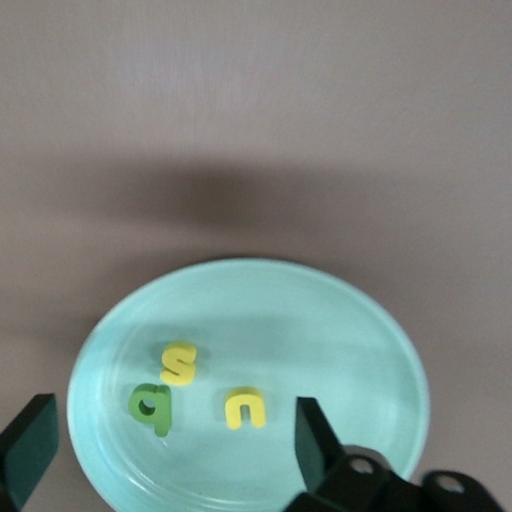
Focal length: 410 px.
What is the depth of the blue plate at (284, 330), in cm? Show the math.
Physical size ≈ 18.7 cm
Opposite edges: (69, 385), (426, 385)
Size in the image = 426 - 69 = 357 px
Depth = focal length * physical size / size in the image = 410 * 18.7 / 357 = 21.5 cm
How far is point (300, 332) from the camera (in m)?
0.23
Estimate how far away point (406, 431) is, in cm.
22.6
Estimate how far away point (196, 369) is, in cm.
23.7
